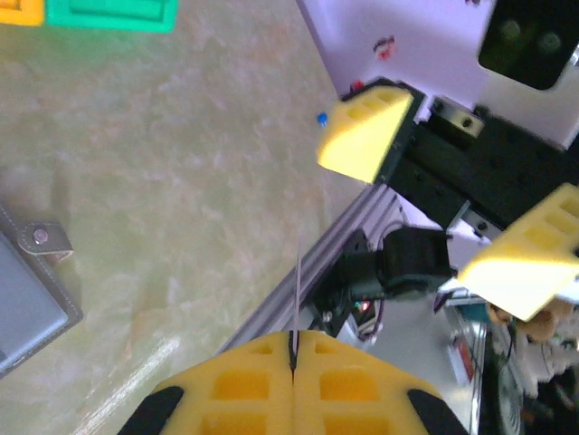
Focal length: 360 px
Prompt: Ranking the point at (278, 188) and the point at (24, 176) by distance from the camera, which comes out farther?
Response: point at (278, 188)

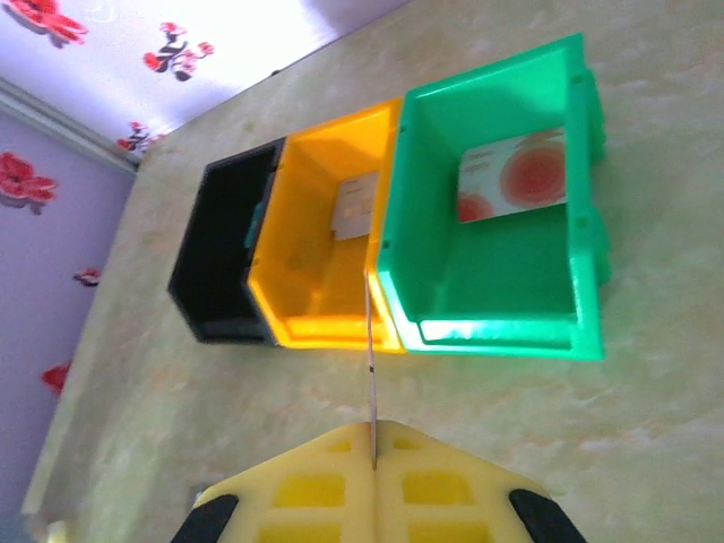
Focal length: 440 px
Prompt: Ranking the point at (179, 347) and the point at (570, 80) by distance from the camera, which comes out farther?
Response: point at (179, 347)

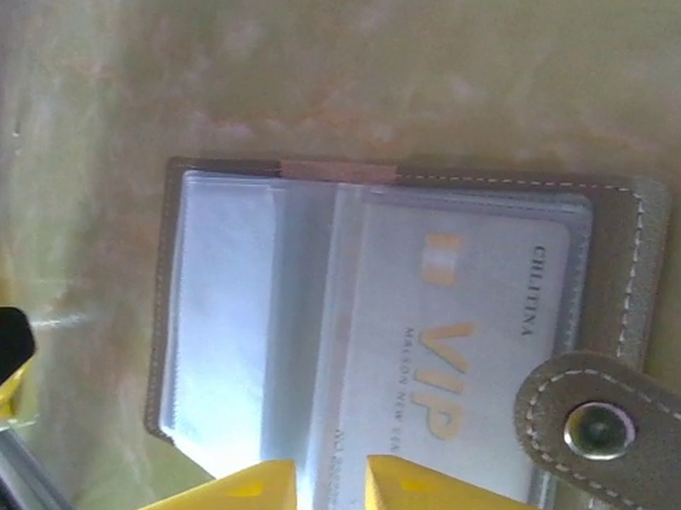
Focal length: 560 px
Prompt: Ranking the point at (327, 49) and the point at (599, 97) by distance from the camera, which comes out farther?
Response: point at (327, 49)

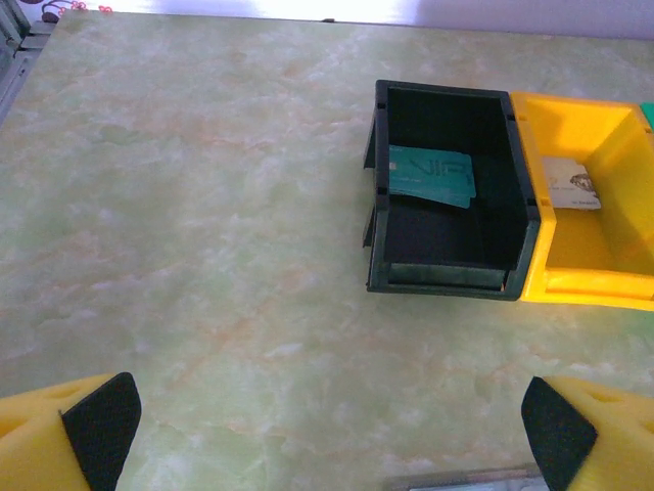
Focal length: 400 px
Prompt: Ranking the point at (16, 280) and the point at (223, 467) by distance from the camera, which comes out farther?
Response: point at (16, 280)

